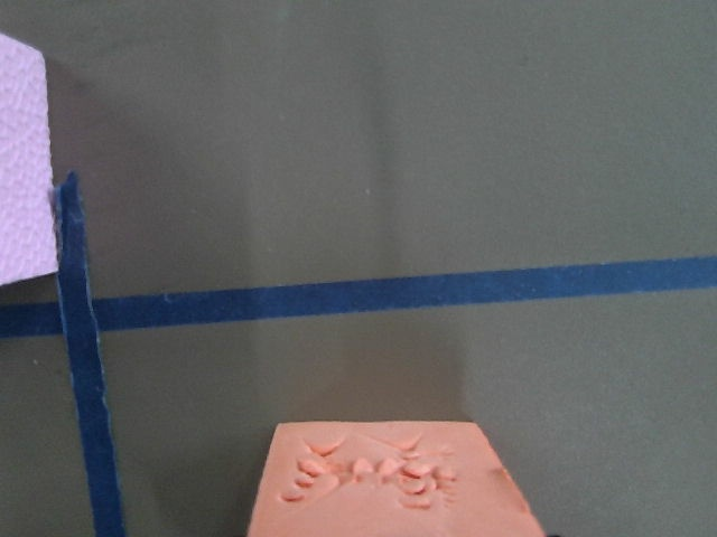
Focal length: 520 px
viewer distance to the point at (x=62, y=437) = 6.2 inches
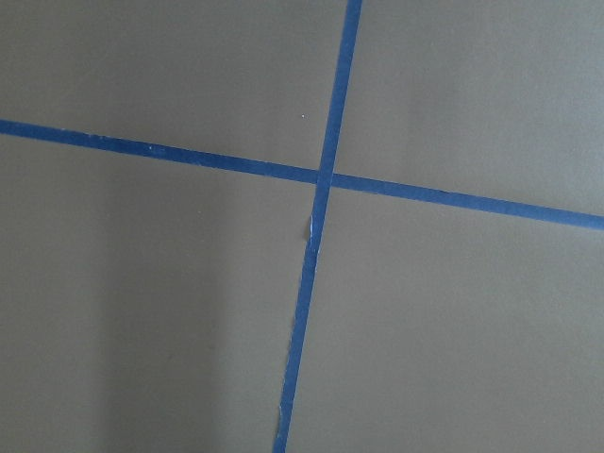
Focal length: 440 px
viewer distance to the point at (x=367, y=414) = 13.4 inches
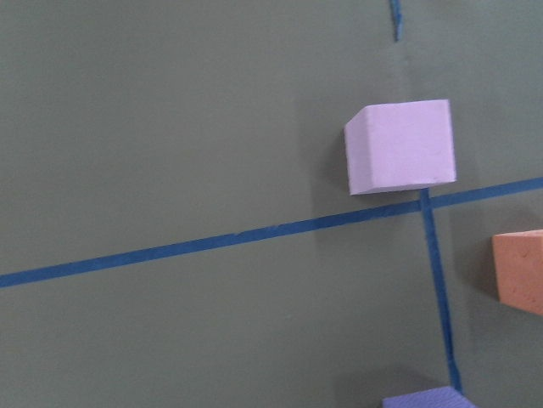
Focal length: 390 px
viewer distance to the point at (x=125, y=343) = 12.6 inches
